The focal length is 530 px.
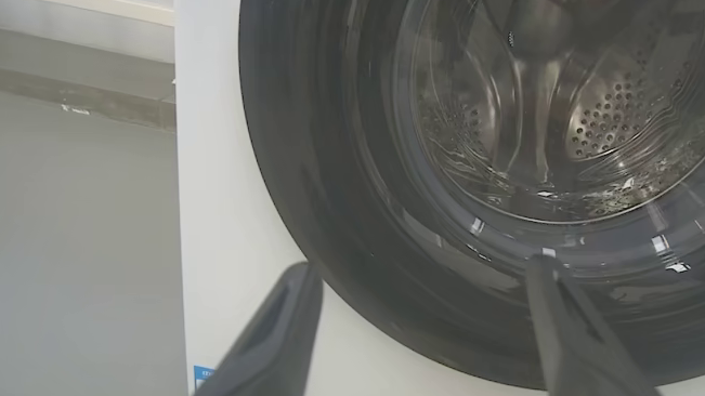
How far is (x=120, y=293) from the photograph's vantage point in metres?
0.761

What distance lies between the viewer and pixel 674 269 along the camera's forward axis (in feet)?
1.250

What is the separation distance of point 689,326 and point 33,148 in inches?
42.44

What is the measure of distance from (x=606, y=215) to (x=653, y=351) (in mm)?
110

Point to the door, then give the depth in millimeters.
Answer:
(624, 104), 367 millimeters

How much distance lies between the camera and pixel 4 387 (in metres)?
0.623

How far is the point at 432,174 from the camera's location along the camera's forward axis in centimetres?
39.2

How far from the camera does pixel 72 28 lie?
1309 millimetres

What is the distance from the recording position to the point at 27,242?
828 millimetres

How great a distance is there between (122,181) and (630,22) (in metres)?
0.884

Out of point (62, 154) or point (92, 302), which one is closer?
point (92, 302)

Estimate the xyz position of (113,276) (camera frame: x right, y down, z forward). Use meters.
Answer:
(-0.321, 0.107, 0.789)

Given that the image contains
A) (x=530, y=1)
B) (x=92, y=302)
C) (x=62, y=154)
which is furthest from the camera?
(x=62, y=154)

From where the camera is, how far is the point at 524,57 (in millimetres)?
362

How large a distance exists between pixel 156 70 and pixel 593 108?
1.106m

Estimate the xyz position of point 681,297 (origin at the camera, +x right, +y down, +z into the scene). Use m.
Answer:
(0.249, 0.077, 0.378)

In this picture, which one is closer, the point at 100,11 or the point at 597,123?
the point at 597,123

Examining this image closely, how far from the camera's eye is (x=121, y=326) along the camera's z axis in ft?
2.339
